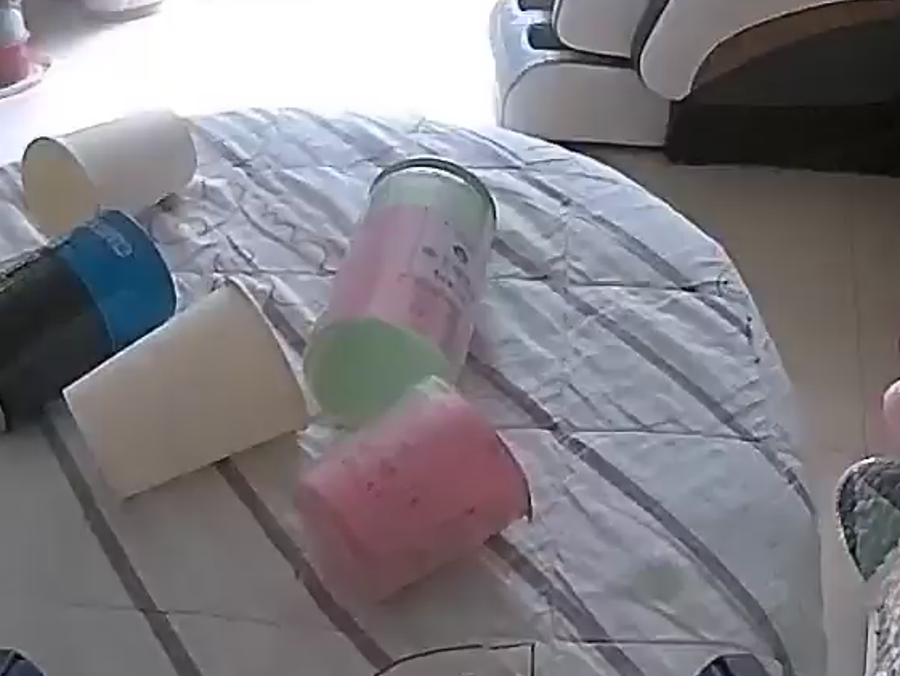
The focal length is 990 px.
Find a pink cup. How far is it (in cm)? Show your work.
Location: (421, 488)
Opposite edges: (359, 432), (449, 561)
Span in the image = sqrt((449 - 359)^2 + (561 - 432)^2) = 157 px
Actual span: about 5.6 cm
Distance from the camera = focal length * actual span / span in the image = 990 * 5.6 / 157 = 35.3 cm
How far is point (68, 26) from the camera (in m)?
2.656
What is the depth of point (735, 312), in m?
0.480
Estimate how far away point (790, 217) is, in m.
1.768
